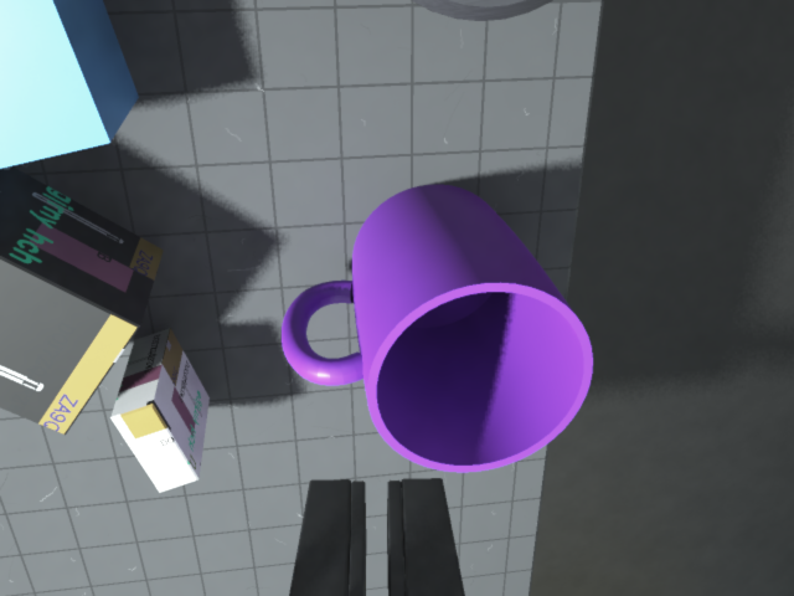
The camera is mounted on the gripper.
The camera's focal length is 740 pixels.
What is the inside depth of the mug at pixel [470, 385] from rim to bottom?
about 93 millimetres

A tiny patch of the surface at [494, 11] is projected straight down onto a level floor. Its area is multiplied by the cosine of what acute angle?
about 43°

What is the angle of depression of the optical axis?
about 60°

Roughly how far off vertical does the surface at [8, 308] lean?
about 90°

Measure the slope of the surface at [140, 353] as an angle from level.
about 90°

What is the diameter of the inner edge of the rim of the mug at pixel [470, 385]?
about 74 millimetres

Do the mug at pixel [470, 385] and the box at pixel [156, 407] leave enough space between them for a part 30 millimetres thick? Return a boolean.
true

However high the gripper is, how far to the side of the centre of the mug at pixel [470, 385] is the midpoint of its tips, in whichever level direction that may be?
about 81 millimetres

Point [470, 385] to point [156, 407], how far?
about 129 millimetres

